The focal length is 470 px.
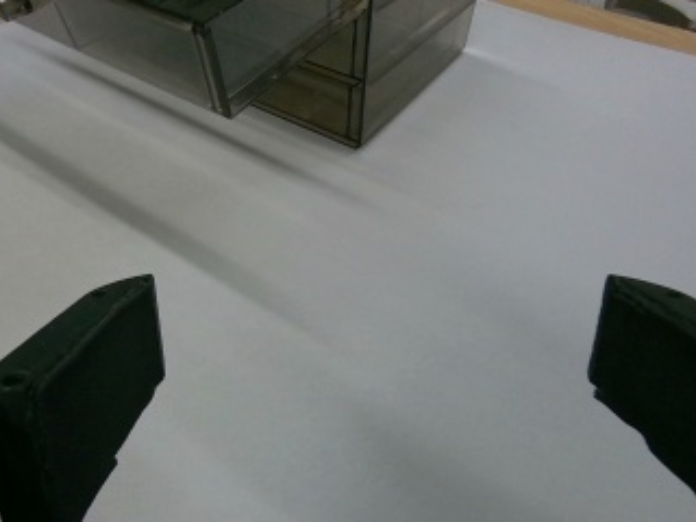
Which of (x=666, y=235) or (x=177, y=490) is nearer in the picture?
(x=177, y=490)

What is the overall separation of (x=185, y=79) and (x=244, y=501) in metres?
0.132

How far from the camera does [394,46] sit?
22.7 centimetres

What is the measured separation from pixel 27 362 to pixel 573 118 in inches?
11.31

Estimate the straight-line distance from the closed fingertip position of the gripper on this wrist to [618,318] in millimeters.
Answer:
51

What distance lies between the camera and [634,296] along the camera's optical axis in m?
0.082

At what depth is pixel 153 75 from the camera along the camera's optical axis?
15.9cm

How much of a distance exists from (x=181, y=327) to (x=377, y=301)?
75mm

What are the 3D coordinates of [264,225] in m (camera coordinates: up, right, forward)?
(0.016, -0.037, 0.210)

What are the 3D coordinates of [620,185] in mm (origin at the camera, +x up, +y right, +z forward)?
(37, 134, 236)

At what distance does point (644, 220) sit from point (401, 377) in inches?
5.62

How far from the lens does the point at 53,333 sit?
0.068 metres

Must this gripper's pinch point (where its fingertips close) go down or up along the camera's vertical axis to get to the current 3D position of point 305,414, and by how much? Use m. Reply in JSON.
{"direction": "down", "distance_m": 0.044}

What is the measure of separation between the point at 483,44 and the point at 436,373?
25.5cm

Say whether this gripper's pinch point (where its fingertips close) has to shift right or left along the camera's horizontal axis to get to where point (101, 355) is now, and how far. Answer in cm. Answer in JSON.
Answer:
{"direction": "left", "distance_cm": 4.3}

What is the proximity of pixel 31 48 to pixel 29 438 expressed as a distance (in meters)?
0.346

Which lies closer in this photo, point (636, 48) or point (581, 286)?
point (581, 286)

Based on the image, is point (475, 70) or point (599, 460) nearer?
point (599, 460)

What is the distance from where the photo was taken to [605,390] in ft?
0.293

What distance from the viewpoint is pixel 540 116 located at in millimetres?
272

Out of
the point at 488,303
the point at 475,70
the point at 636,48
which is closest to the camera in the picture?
the point at 488,303

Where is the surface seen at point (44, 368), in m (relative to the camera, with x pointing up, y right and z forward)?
(-0.014, -0.039, 0.060)

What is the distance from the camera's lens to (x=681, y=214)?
0.224 m

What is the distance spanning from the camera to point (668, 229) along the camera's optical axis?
0.217m

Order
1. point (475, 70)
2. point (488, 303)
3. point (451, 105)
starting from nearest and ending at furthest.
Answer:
point (488, 303)
point (451, 105)
point (475, 70)

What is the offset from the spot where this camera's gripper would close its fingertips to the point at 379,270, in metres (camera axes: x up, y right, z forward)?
(0.002, 0.008, 0.083)

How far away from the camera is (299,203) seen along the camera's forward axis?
21.9 centimetres
